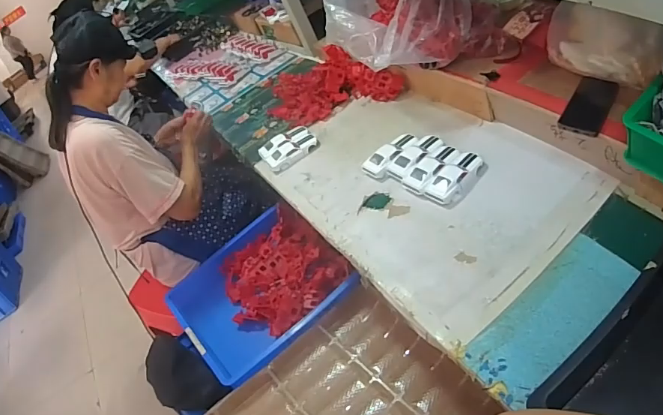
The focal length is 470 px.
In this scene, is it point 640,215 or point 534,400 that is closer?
point 534,400

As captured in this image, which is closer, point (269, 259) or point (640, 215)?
point (640, 215)

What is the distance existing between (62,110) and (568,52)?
1.122 metres

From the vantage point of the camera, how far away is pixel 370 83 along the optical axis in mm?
1120

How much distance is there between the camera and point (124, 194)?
1014 mm

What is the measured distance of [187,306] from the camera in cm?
112.0

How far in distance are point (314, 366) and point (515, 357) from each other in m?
0.461

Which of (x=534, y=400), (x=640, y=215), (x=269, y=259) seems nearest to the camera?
(x=534, y=400)

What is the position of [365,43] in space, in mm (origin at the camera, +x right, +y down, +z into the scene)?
(77, -344, 939)

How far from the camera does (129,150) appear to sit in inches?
38.71

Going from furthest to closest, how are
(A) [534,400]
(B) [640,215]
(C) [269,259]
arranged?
(C) [269,259] > (B) [640,215] > (A) [534,400]

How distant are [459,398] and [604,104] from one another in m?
0.625

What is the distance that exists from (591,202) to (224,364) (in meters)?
0.813

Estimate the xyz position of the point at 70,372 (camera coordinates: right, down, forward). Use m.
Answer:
(-1.183, 0.773, 1.797)

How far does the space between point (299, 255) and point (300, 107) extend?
15.29 inches

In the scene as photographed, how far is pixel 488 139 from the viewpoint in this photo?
2.910 ft

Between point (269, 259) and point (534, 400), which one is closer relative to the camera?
point (534, 400)

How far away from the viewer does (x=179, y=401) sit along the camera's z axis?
955 mm

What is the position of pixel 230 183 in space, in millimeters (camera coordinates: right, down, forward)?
(-287, -70, 1306)

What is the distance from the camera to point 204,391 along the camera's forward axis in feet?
3.069

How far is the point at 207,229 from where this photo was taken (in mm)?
1209

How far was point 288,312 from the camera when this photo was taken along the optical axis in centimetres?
104.3

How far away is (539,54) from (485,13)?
0.503 feet
